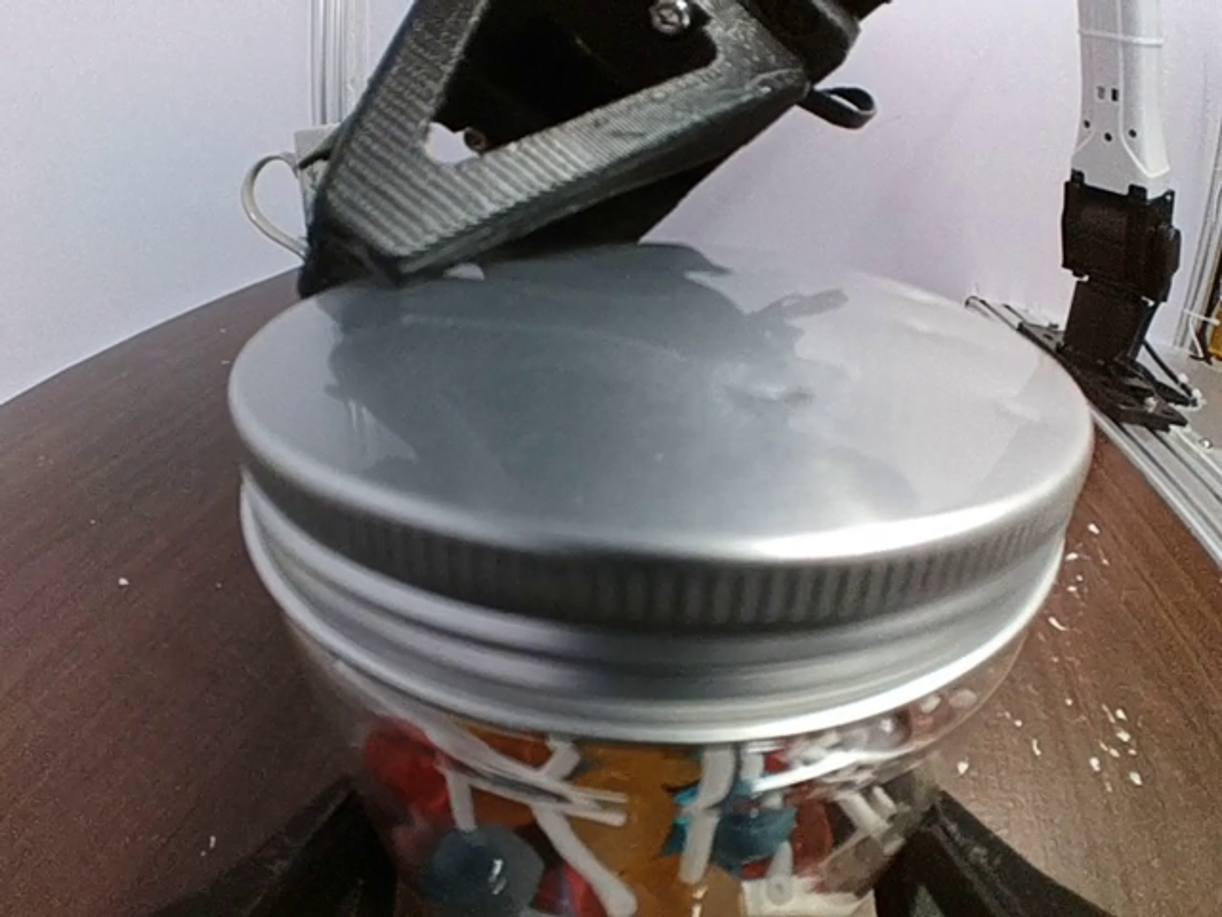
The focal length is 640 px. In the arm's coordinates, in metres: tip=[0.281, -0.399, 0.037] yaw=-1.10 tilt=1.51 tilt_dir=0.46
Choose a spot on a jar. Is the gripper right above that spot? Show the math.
Jar: pixel (652, 545)
Going straight down, the gripper lands at: (629, 886)
Offset right in the image ≈ -0.001 m
Offset up in the image ≈ -0.024 m, ignoring height (the point only appears above the landing spot because of the viewpoint)
Image right, in the arm's axes = (cos(yaw), sin(yaw)) = (cos(-1.10), sin(-1.10)) = (0.454, -0.891)
Image up, in the arm's axes = (-sin(yaw), cos(yaw)) = (0.891, 0.454)
Move = offset right × image right + offset up × image up = -0.001 × (0.454, -0.891) + (-0.024) × (0.891, 0.454) = (-0.022, -0.010) m
New position = tip + move = (0.281, -0.399) + (-0.022, -0.010) = (0.259, -0.409) m
Distance to move = √((-0.022)² + (-0.010)²) = 0.024 m
Lined up (within 0.02 m)? 0.024 ≥ 0.02, so no
